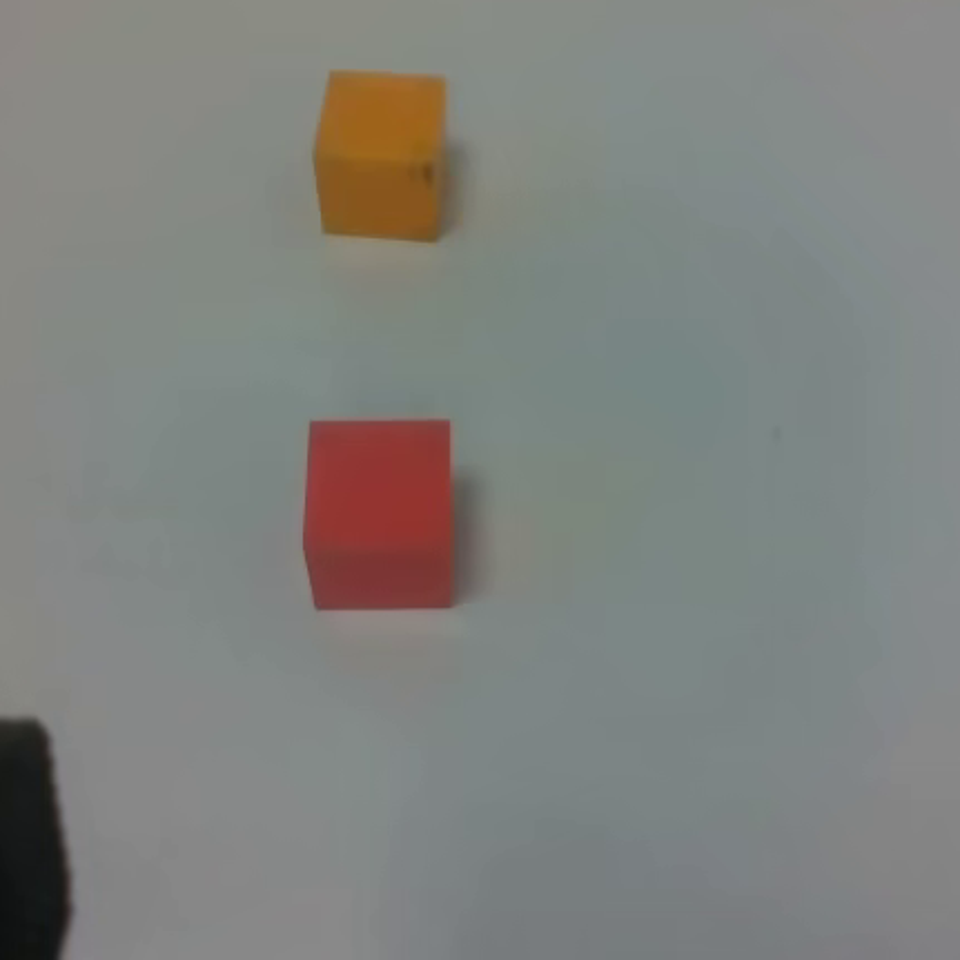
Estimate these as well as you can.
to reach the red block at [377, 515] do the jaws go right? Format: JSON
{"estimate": false}
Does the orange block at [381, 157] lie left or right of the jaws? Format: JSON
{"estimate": "left"}
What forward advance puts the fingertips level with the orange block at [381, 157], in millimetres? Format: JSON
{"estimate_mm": 347}
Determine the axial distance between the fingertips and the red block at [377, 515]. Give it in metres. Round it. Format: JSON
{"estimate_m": 0.23}
